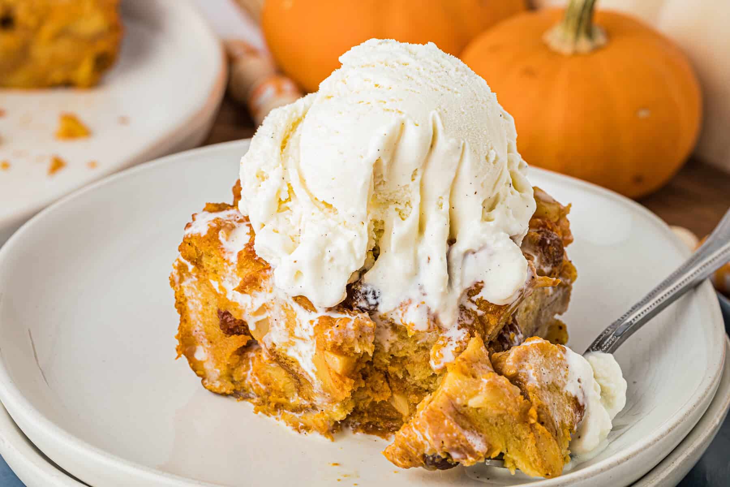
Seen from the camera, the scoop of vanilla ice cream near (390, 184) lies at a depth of 27.8 centimetres.
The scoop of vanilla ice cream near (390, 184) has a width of 6.8 centimetres.
